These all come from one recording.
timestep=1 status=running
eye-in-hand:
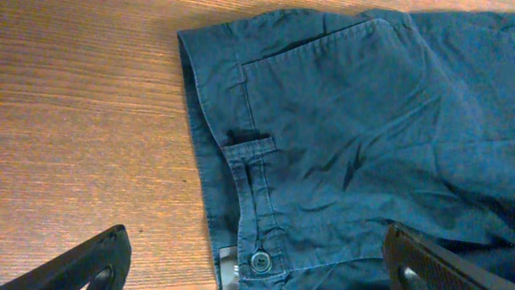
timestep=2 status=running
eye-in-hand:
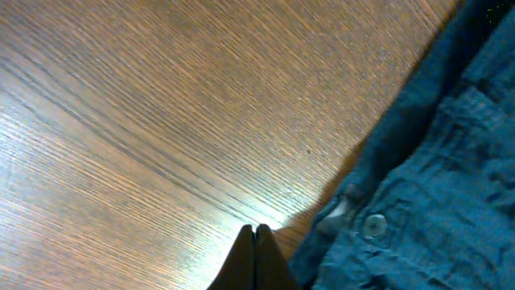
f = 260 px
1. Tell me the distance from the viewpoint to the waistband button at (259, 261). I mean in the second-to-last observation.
22.3cm
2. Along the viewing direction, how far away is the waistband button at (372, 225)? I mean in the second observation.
18.6cm
